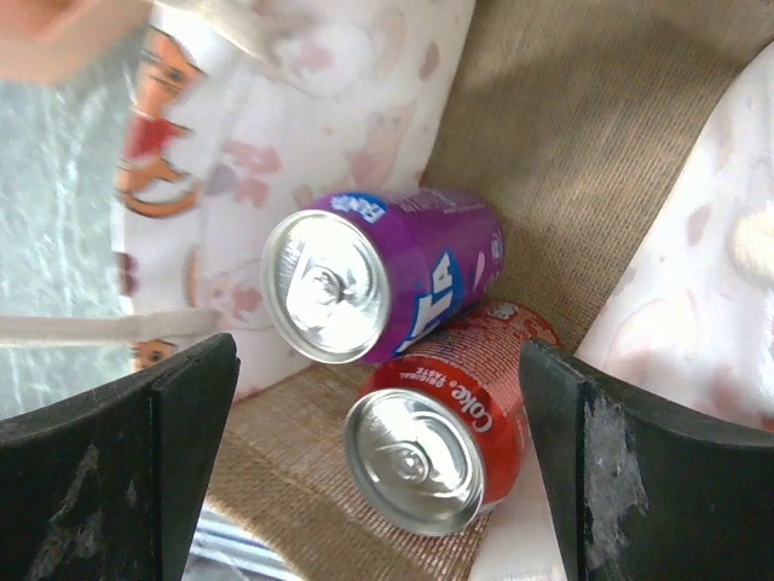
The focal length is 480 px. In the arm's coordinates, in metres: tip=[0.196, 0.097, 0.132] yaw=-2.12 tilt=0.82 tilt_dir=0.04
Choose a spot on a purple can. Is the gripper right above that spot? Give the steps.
Purple can: pixel (399, 272)
Spot straight below the gripper: (420, 322)
Gap right in the picture ≈ -0.002 m
Gap up in the picture ≈ 0.019 m
Picture right, in the arm's axes = (cos(yaw), sin(yaw)) = (cos(-2.12), sin(-2.12)) = (-0.522, -0.853)
Picture up, in the arm's axes = (-sin(yaw), cos(yaw)) = (0.853, -0.522)
Move = gap right × picture right + gap up × picture up = -0.002 × (-0.522, -0.853) + 0.019 × (0.853, -0.522) = (0.017, -0.008) m
Goal = tip + move = (0.196, 0.097) + (0.017, -0.008) = (0.213, 0.089) m
Distance to move = √(0.017² + (-0.008)²) = 0.019 m
Lined up (within 0.02 m)? 0.019 < 0.02, so yes
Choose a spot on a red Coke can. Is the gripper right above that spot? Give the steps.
Red Coke can: pixel (442, 424)
Spot straight below the gripper: (420, 322)
Gap right in the picture ≈ 0.018 m
Gap up in the picture ≈ -0.028 m
Picture right, in the arm's axes = (cos(yaw), sin(yaw)) = (cos(-2.12), sin(-2.12)) = (-0.522, -0.853)
Picture up, in the arm's axes = (-sin(yaw), cos(yaw)) = (0.853, -0.522)
Move = gap right × picture right + gap up × picture up = 0.018 × (-0.522, -0.853) + (-0.028) × (0.853, -0.522) = (-0.033, -0.001) m
Goal = tip + move = (0.196, 0.097) + (-0.033, -0.001) = (0.163, 0.096) m
Distance to move = √((-0.033)² + (-0.001)²) = 0.033 m
Lined up (within 0.02 m)? 0.033 ≥ 0.02, so no
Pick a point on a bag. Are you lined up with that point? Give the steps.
Bag: pixel (569, 134)
Spot straight below the gripper: (420, 322)
Gap right in the picture ≈ 0.027 m
Gap up in the picture ≈ 0.069 m
Picture right, in the arm's axes = (cos(yaw), sin(yaw)) = (cos(-2.12), sin(-2.12)) = (-0.522, -0.853)
Picture up, in the arm's axes = (-sin(yaw), cos(yaw)) = (0.853, -0.522)
Move = gap right × picture right + gap up × picture up = 0.027 × (-0.522, -0.853) + 0.069 × (0.853, -0.522) = (0.045, -0.059) m
Goal = tip + move = (0.196, 0.097) + (0.045, -0.059) = (0.241, 0.038) m
Distance to move = √(0.045² + (-0.059)²) = 0.074 m
Lined up (within 0.02 m)? 0.074 ≥ 0.02, so no
